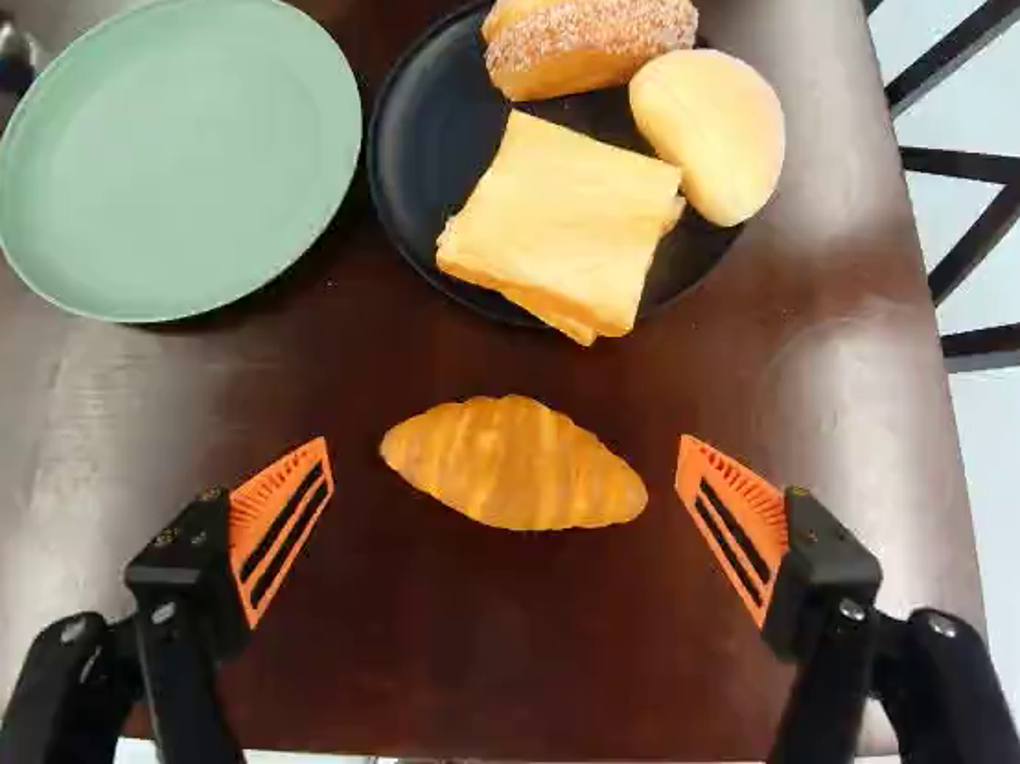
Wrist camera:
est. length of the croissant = 121 mm
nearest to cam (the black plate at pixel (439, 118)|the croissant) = the croissant
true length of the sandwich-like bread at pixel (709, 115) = 103 mm
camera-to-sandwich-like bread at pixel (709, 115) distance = 244 mm
